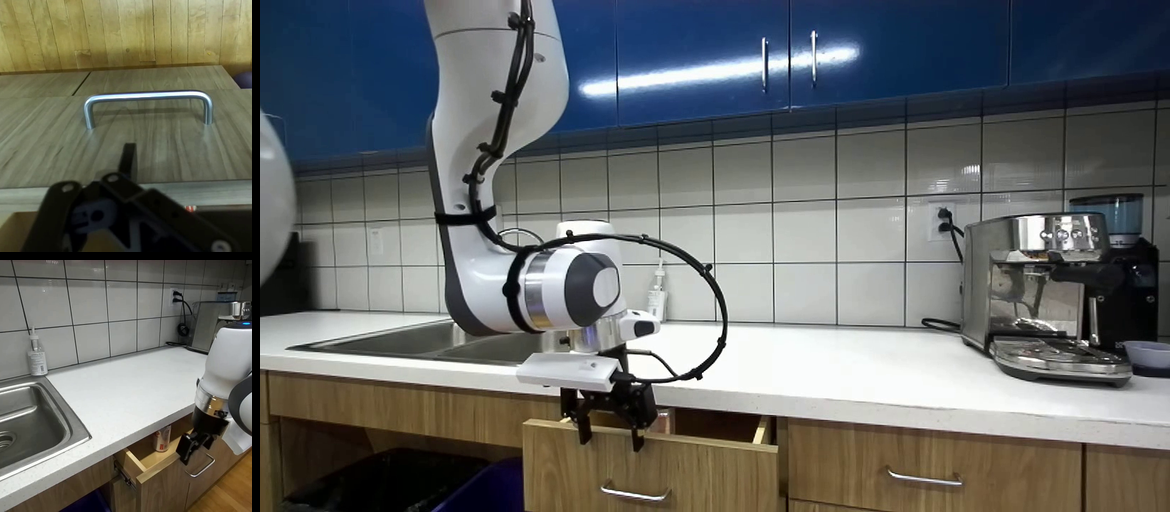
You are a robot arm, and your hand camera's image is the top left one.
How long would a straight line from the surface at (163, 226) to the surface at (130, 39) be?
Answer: about 885 millimeters
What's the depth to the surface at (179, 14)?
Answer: about 839 millimeters
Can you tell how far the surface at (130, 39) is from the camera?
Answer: about 899 millimeters
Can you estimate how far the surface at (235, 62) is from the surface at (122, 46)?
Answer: about 414 millimeters
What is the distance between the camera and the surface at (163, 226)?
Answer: about 79 millimeters
